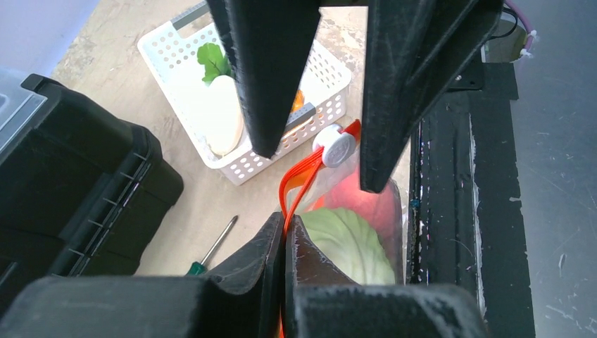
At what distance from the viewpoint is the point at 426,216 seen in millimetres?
365

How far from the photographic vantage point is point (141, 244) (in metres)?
0.395

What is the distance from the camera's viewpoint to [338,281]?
7.5cm

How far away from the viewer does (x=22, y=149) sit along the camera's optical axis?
24.6 cm

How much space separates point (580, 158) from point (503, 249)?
0.152 m

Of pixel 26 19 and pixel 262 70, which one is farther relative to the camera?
pixel 26 19

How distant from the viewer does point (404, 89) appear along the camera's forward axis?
0.301 ft

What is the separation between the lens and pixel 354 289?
32 millimetres

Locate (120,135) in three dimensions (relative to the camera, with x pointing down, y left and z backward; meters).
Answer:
(-0.036, 0.189, -0.314)

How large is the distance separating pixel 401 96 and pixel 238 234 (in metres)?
0.343

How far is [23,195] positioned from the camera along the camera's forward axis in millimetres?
254

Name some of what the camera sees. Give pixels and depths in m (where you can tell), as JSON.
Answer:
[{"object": "zipper", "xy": [284, 201]}, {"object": "white slider", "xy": [339, 147], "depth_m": 0.120}, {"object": "basket", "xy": [169, 48], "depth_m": 0.504}]

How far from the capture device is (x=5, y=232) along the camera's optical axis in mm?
247

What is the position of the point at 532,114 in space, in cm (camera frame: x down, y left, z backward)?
(-7.3, -30.0, -39.1)

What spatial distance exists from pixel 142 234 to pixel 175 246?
0.044 metres

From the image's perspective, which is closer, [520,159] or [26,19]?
[520,159]

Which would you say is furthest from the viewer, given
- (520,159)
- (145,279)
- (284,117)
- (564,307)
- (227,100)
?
(227,100)

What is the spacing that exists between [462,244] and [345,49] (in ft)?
1.141
